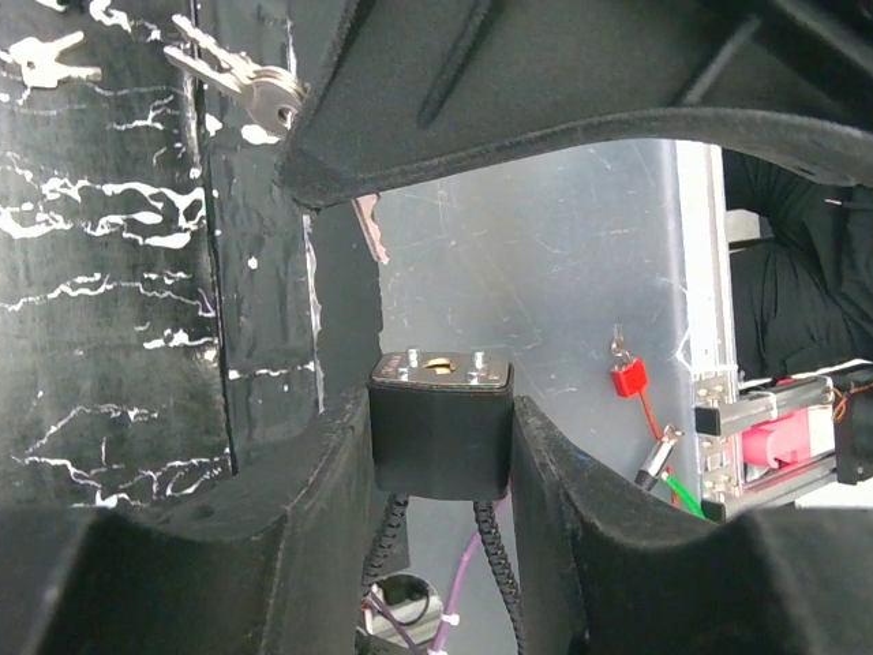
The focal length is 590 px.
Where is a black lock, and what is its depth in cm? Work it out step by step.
Location: (437, 392)
Edge pixels: (440, 352), (440, 498)
Span in pixels = 498 - 352 = 146 px
Real span ≈ 3.4 cm
Depth = focal length × real span / span in pixels = 590 × 3.4 / 146 = 13.7 cm
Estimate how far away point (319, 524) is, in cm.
8.0
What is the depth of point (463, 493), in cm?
13.7
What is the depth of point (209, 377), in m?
0.39
